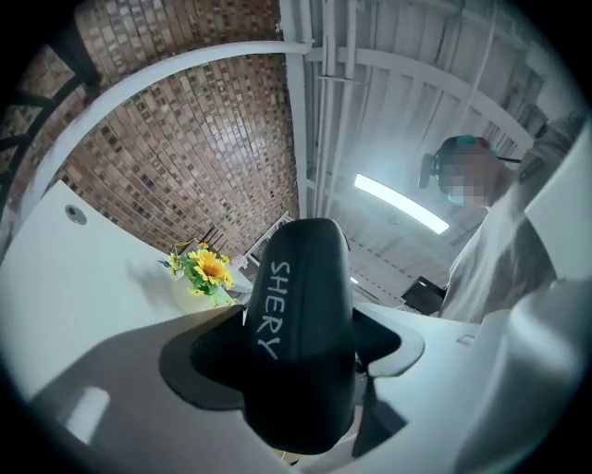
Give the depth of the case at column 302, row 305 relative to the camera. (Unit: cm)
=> roughly 8.4cm
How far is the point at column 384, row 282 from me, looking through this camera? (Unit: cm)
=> roughly 376.0cm
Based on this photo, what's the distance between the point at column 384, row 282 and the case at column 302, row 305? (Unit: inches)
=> roughly 188.2in
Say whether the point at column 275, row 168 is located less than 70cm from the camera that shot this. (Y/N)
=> N
